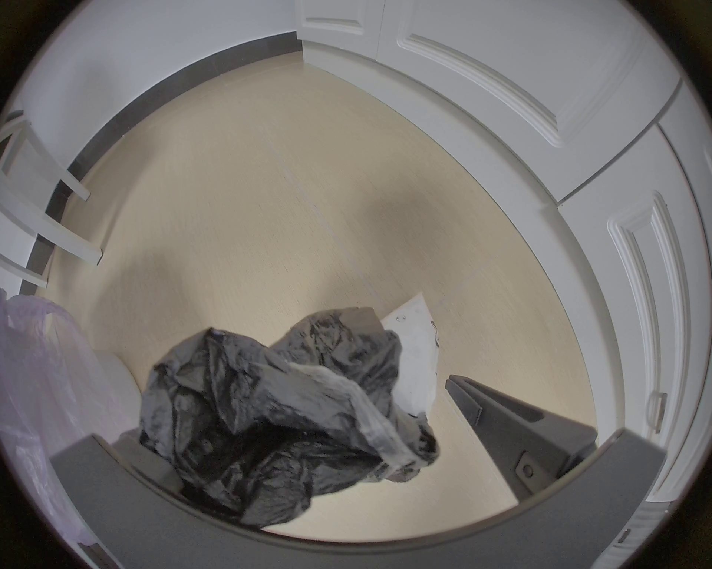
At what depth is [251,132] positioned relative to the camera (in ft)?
0.85

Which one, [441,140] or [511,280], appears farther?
[441,140]

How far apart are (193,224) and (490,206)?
0.43m

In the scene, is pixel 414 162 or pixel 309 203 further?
pixel 414 162

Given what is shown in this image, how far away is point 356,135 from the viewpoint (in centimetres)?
26.9

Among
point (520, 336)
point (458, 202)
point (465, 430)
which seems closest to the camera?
point (465, 430)

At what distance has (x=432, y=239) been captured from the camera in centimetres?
22.4

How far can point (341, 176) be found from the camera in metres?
0.24

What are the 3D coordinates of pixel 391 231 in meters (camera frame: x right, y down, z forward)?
(0.043, -0.063, 0.221)

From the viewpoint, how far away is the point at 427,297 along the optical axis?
0.670 feet

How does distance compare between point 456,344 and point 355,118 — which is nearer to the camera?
point 456,344

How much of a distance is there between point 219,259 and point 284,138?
0.728ft

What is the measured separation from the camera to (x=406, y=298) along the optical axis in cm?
20.1

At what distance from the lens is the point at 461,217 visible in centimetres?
23.9

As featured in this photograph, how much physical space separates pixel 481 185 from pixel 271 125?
37.6 cm

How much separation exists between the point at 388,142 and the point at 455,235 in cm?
18.9

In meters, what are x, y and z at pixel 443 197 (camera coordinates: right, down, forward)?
(0.125, -0.125, 0.246)

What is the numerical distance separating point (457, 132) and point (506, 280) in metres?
0.23

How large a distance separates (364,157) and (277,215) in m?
0.15

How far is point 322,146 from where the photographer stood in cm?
25.4

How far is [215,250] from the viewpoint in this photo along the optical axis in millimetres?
196

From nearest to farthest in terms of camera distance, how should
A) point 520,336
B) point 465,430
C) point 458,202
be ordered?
point 465,430
point 520,336
point 458,202

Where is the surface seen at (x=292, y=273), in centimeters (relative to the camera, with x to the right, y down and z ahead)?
(-6.6, -1.2, 19.7)
